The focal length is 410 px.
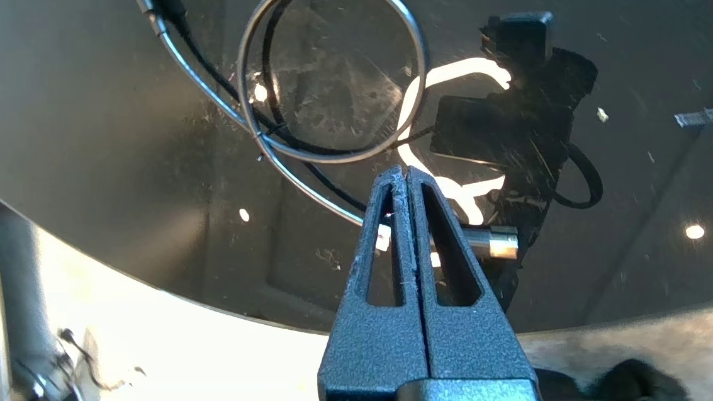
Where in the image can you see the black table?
(91, 128)

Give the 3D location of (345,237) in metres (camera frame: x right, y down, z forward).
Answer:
(-0.007, 0.021, 0.235)

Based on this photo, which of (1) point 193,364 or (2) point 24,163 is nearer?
(2) point 24,163

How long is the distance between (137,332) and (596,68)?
134.2 cm

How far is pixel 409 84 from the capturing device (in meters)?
0.19

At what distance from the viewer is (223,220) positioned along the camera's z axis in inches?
10.32

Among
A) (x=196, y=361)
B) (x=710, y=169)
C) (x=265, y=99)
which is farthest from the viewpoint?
(x=196, y=361)

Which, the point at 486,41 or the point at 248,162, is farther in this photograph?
the point at 248,162

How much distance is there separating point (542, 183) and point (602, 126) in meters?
0.03

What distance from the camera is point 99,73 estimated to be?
0.26 meters

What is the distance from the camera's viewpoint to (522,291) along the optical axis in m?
0.21

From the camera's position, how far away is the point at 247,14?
0.689 feet

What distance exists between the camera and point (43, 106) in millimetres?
283

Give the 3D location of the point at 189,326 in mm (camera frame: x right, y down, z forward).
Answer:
(-480, 362, 1192)

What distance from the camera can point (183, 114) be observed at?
0.24 metres

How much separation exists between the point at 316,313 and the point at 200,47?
0.17 meters

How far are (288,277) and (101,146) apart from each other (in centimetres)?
15.3

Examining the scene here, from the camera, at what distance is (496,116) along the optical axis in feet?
0.61
